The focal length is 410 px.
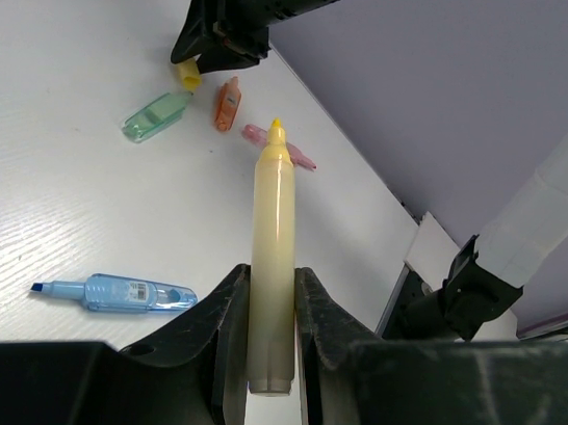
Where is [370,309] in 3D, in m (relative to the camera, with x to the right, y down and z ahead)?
(0.105, 0.118, 0.488)

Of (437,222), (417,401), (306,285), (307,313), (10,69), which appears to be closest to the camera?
(417,401)

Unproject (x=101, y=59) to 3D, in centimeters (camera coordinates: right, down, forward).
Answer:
(-18.5, -15.4, 41.8)

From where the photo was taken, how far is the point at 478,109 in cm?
65.2

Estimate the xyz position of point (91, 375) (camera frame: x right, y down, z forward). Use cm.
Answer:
(-1.6, 1.3, 3.3)

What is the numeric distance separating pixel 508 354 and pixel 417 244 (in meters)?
0.652

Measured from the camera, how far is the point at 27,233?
0.922 feet

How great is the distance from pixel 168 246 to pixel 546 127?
0.591 meters

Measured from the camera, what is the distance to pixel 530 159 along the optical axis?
645 mm

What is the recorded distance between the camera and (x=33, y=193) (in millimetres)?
299

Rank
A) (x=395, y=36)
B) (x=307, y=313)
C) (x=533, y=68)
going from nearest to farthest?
(x=307, y=313)
(x=533, y=68)
(x=395, y=36)

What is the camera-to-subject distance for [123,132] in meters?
0.385

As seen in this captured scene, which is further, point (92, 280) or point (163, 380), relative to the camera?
point (92, 280)

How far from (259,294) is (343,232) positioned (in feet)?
1.430

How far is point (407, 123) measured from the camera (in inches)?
27.99

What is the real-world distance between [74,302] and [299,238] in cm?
25.5

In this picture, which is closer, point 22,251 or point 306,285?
point 306,285

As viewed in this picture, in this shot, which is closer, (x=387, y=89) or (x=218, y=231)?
(x=218, y=231)

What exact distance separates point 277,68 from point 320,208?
0.272 metres

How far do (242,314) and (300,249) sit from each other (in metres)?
0.368

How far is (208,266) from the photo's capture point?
365 mm

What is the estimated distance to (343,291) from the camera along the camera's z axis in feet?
1.549

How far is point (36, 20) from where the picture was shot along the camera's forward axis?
391 mm
